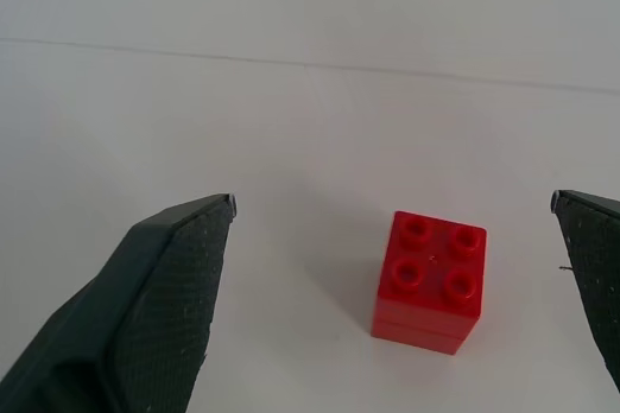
- Tell me the distance between the camera and the red brick located at (430, 283).
- 153 mm
- What's the red brick located at (430, 283)'s width?
- 34 mm
